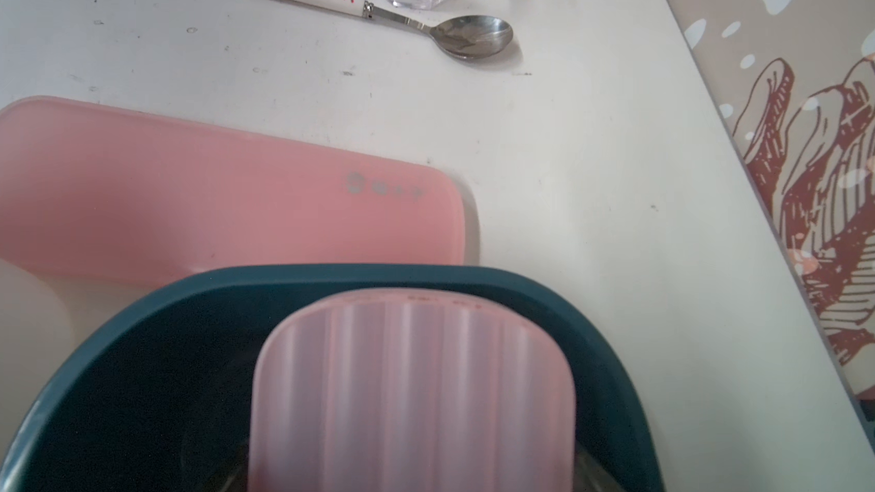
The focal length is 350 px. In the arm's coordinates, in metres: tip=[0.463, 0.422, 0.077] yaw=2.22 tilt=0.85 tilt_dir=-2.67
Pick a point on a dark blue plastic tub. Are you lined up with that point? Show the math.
Dark blue plastic tub: pixel (137, 418)
Where the gripper would land if it went straight down: (404, 451)
Offset right in the image ≈ -0.079 m
Offset up in the image ≈ 0.006 m
Image right, in the arm's axes = (cos(yaw), sin(yaw)) = (cos(2.22), sin(2.22)) = (-0.605, 0.797)
Image up, in the arm's axes = (-sin(yaw), cos(yaw)) = (-0.797, -0.605)
Move = offset right * image right + offset up * image up = -0.079 * (-0.605, 0.797) + 0.006 * (-0.797, -0.605) = (0.043, -0.067) m
Goal = tip + move = (0.463, 0.422) + (0.043, -0.067) = (0.506, 0.355) m
Length of the move = sqrt(0.043^2 + (-0.067)^2) = 0.080 m
Lined up (within 0.02 m)? 0.080 >= 0.02, so no
